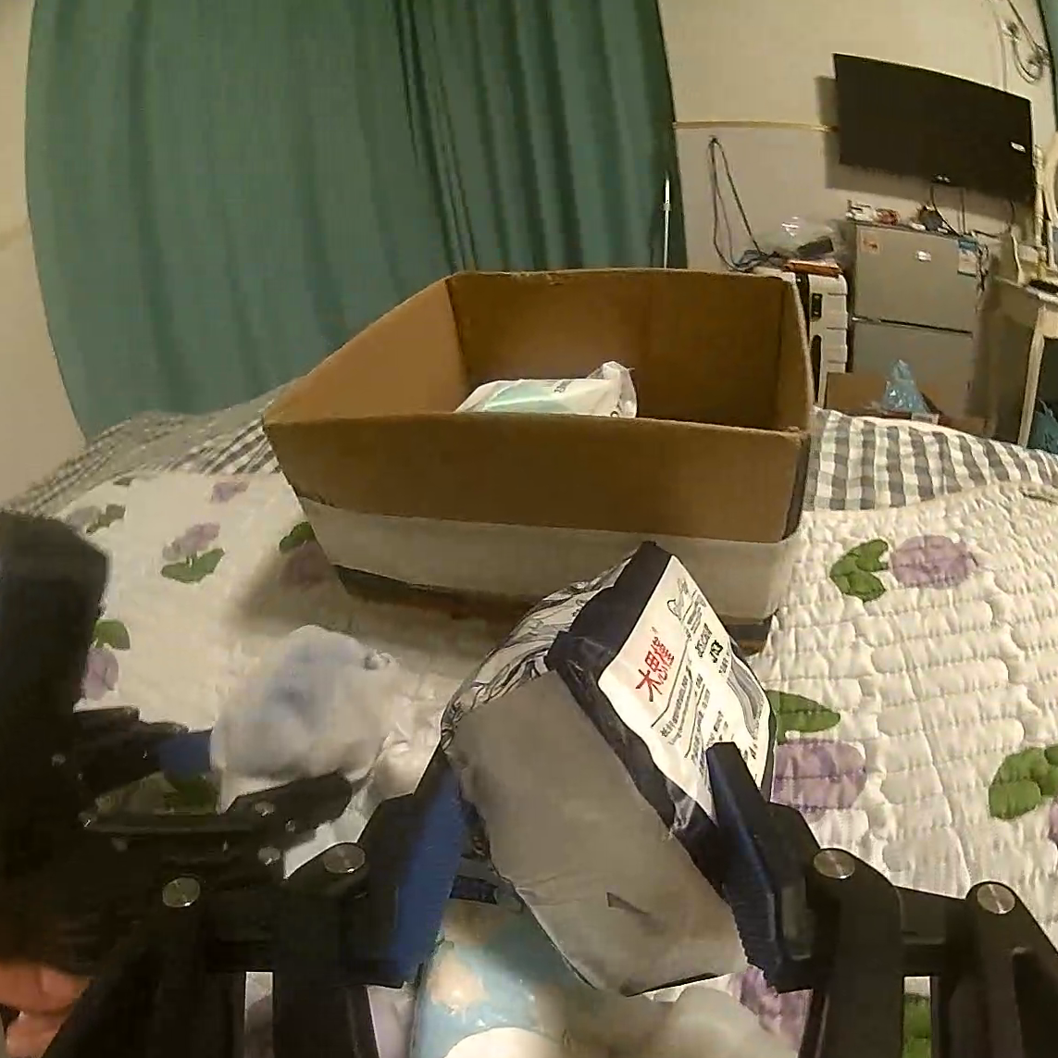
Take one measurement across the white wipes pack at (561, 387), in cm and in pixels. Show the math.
Actual span ≈ 8.6 cm
Opposite edges: (483, 385), (634, 390)
Span in pixels = √((634 - 483)² + (390 - 385)²) = 151 px
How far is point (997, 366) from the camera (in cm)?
145.4
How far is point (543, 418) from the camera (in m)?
0.17
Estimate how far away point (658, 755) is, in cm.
9.6
